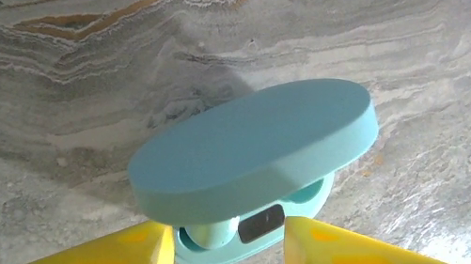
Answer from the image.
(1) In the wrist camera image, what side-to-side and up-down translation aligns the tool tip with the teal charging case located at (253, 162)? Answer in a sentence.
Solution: To point right at the teal charging case, I need to shift 0.5 cm to the right and 3.2 cm up.
